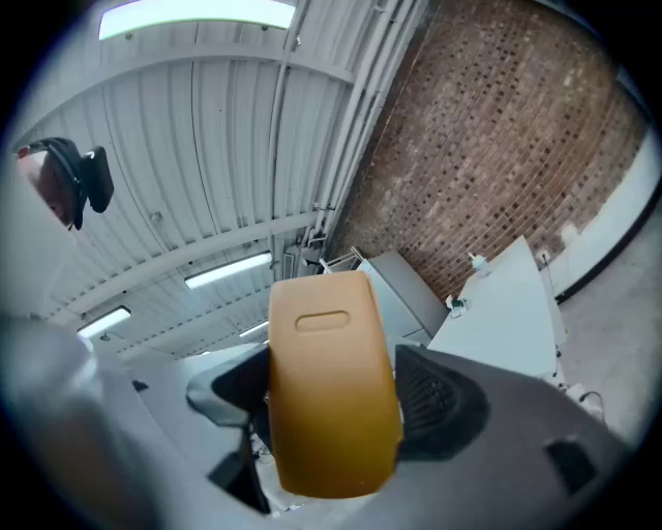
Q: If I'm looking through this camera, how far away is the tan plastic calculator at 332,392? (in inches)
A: 2.6 inches
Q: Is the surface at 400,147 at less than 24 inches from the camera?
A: No
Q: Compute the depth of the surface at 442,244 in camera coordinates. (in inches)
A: 58.3 inches
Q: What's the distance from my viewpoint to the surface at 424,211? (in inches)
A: 59.6 inches
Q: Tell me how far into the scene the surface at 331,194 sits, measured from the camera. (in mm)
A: 2144 millimeters
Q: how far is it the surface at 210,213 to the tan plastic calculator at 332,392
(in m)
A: 2.290 meters
